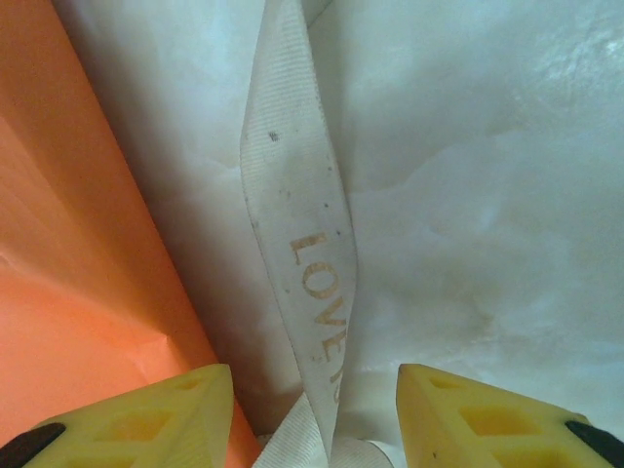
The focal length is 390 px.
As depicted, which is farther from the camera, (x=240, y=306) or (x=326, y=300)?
(x=240, y=306)

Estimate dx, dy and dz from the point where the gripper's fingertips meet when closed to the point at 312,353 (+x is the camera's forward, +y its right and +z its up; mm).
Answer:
(16, -1, 3)

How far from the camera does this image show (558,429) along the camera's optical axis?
0.200ft

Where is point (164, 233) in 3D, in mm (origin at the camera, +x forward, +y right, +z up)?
(127, -49, 2)

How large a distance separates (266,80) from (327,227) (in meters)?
0.038

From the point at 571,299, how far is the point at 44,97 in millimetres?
133

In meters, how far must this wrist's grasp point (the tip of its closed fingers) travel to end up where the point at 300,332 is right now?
0.017

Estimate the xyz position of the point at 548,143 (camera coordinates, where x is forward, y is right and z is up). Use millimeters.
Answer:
(82, 51, 20)

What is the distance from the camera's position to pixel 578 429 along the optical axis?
61 mm

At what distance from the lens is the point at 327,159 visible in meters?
0.094

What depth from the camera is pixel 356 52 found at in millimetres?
86

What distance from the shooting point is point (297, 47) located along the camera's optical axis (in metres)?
0.085

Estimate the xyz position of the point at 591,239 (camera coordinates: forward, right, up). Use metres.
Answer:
(0.086, 0.064, 0.000)

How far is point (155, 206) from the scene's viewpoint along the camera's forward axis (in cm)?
12.4

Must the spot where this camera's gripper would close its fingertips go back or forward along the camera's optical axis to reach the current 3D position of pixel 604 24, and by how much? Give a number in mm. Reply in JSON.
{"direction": "back", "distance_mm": 22}

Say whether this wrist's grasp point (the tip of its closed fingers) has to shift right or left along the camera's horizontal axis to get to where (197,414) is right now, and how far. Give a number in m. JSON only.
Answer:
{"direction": "left", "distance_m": 0.021}

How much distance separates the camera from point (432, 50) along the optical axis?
81 millimetres

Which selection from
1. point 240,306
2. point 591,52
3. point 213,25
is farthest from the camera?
point 240,306

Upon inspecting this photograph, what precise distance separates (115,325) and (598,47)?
0.399 feet

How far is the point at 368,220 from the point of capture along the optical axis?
0.102m

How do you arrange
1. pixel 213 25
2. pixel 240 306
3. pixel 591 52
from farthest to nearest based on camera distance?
pixel 240 306
pixel 213 25
pixel 591 52

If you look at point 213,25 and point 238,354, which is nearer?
point 213,25

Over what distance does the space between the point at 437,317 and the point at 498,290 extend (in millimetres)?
18

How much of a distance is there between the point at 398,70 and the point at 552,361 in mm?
85

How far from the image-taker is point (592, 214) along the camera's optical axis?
84 mm

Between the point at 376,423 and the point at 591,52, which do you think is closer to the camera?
the point at 591,52
